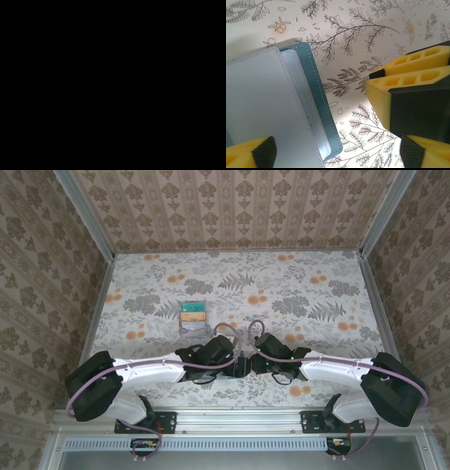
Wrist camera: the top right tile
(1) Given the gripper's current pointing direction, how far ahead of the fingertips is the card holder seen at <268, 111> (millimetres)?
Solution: 15 mm
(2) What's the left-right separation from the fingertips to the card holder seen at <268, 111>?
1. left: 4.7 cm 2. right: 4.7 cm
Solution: 1
